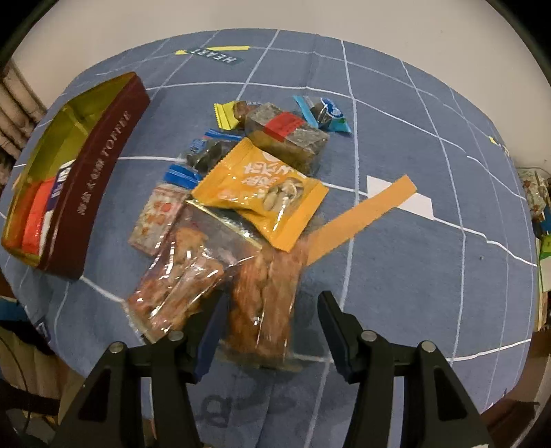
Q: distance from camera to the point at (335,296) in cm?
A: 13.5
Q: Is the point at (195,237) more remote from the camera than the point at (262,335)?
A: Yep.
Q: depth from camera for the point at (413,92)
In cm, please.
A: 21.5
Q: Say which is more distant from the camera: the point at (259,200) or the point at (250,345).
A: point at (259,200)
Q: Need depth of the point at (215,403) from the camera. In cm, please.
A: 11.1
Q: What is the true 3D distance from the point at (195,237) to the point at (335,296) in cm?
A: 9.8
